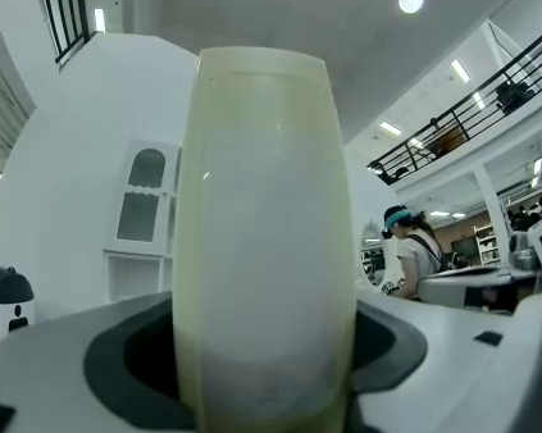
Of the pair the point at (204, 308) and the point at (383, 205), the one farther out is the point at (383, 205).
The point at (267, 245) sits 8.3 cm from the camera.
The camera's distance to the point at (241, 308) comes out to 7.9 cm.
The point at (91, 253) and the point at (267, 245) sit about 116.2 cm from each other.
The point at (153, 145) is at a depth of 95.2 cm.
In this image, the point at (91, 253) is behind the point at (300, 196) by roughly 68.7 cm.
